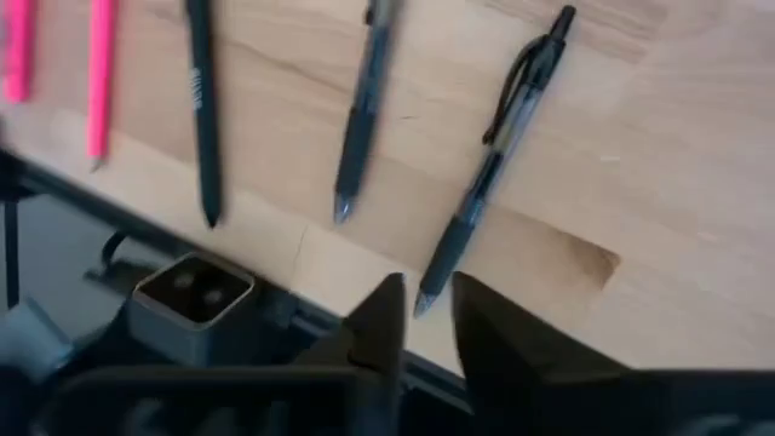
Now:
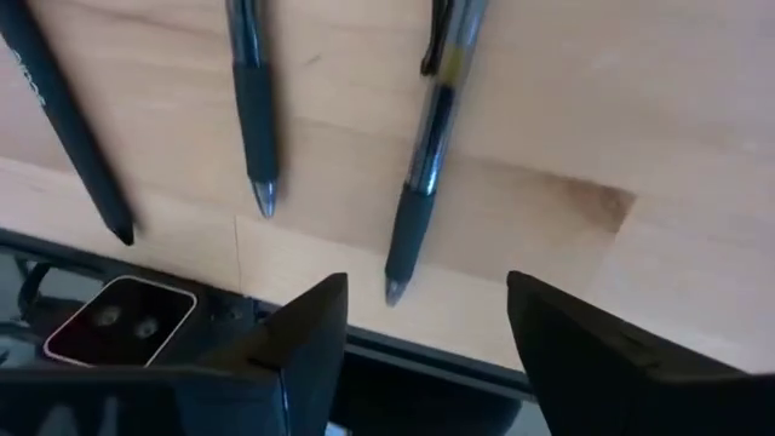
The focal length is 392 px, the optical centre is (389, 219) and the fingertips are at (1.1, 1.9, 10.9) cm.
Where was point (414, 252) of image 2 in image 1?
[447, 273]
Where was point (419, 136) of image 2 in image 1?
[471, 184]
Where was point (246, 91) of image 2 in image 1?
[355, 128]
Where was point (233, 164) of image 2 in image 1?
[320, 181]
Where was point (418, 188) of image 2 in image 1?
[463, 221]
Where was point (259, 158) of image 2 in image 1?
[347, 177]
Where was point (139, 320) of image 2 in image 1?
[207, 289]
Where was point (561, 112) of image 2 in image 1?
[574, 187]
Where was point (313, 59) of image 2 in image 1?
[405, 118]
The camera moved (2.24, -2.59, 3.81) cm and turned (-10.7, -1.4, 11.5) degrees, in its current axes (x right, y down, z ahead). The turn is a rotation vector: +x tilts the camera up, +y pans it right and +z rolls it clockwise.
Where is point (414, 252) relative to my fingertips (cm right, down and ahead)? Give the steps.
In image 1: (447, 273)
Lens distortion: small
Without the rotation = (447, 273) rotated by (10.7, 1.4, -11.5) degrees = (459, 186)
Shift in y = 186 - 252 = -66 px
Pixels from centre = 186 - 219 = -33 px
Depth = (focal length * move down - pixels from centre * move ahead) / shift = (392 * (-2.59) - (-33) * 3.81) / (-66) = (-1015.28 - (-125.73)) / (-66) = -889.55 / (-66) = 13.5 cm
Right of the camera = (x - centre x) * depth / focal length = (414 - 389) * 13.5 / 392 = 0.9 cm
Down from the camera = (y - centre y) * depth / focal length = (252 - 219) * 13.5 / 392 = 1.1 cm
From the fingertips = (right, down, depth) - fingertips = (0.9, 1.1, 13.5) - (1.1, 1.9, 10.9) = (-0.2, -0.8, 2.6) cm
Between the fingers? no
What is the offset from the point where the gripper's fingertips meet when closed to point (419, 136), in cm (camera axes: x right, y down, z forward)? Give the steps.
In image 1: (471, 184)
Lens distortion: small
Without the rotation = (471, 184) rotated by (10.7, 1.4, -11.5) degrees = (468, 90)
Shift in x = 468 - 419 = 49 px
Pixels from centre = 468 - 389 = 79 px
Depth = (focal length * move right - pixels from centre * move ahead) / shift = (392 * 2.24 - 79 * 3.81) / 49 = (878.08 - 300.99) / 49 = 577.09 / 49 = 11.8 cm
Right of the camera = (x - centre x) * depth / focal length = (419 - 389) * 11.8 / 392 = 0.9 cm
Down from the camera = (y - centre y) * depth / focal length = (136 - 219) * 11.8 / 392 = -2.5 cm
From the fingertips = (right, down, depth) - fingertips = (0.9, -2.5, 11.8) - (1.1, 1.9, 10.9) = (-0.2, -4.4, 0.9) cm
Between the fingers? no
